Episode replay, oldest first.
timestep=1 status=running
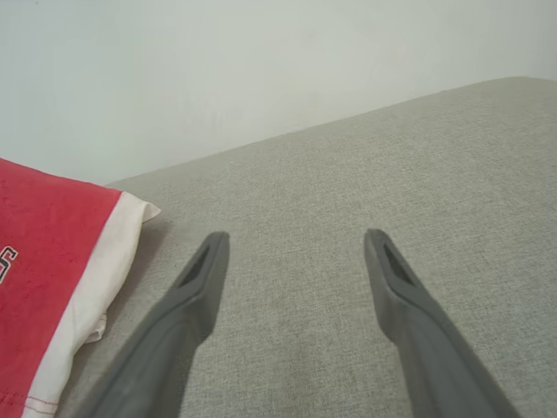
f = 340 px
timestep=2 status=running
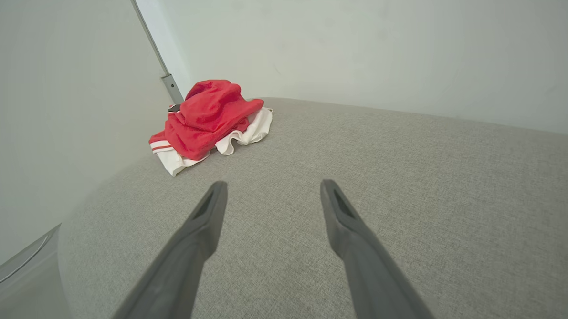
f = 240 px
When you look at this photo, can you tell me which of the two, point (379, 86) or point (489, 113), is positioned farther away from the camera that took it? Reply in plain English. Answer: In this photo, of point (379, 86) and point (489, 113), the more distant one is point (379, 86).
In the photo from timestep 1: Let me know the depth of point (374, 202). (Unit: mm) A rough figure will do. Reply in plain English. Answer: The camera sees point (374, 202) at a depth of 257 millimetres.
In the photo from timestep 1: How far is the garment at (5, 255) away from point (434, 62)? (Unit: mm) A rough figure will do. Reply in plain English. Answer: Going straight from the garment at (5, 255) to point (434, 62) covers 608 millimetres.
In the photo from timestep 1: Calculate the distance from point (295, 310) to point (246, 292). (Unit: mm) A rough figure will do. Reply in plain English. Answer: The straight-line distance between point (295, 310) and point (246, 292) is 40 millimetres.
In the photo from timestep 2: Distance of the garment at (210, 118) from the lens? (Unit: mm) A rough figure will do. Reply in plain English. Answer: From where the picture was taken, the garment at (210, 118) is about 380 millimetres away.
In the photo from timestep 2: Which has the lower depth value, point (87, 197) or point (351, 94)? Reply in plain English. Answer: Between point (87, 197) and point (351, 94), the one more in the foreground is point (87, 197).
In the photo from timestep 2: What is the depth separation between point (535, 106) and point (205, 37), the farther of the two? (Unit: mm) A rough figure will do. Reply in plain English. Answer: Depth-wise, point (205, 37) exceeds point (535, 106) by 485 millimetres.
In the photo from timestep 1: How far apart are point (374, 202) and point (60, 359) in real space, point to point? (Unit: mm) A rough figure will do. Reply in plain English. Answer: The real-world distance between point (374, 202) and point (60, 359) is approximately 235 millimetres.
